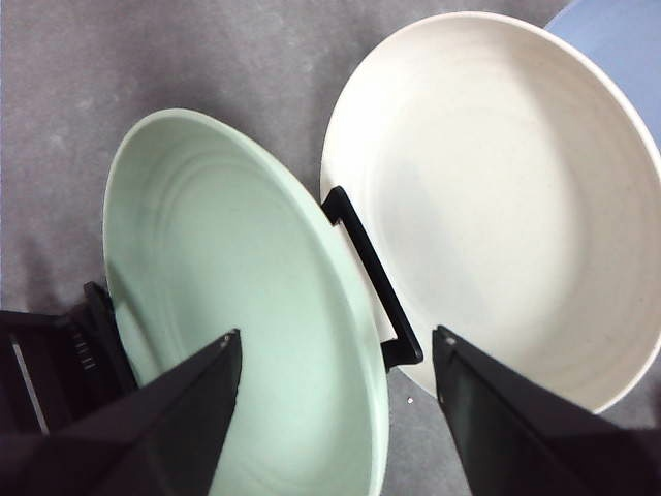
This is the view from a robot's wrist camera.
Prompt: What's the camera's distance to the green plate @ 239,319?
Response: 0.226 metres.

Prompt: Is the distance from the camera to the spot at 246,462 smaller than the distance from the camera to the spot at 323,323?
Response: no

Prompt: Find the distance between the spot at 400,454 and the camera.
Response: 0.313 metres or so.

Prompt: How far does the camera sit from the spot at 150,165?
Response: About 0.226 metres.

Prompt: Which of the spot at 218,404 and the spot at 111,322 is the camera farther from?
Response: The spot at 111,322, it's more distant.

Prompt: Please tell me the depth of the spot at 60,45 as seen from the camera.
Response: The spot at 60,45 sits about 0.341 metres away.

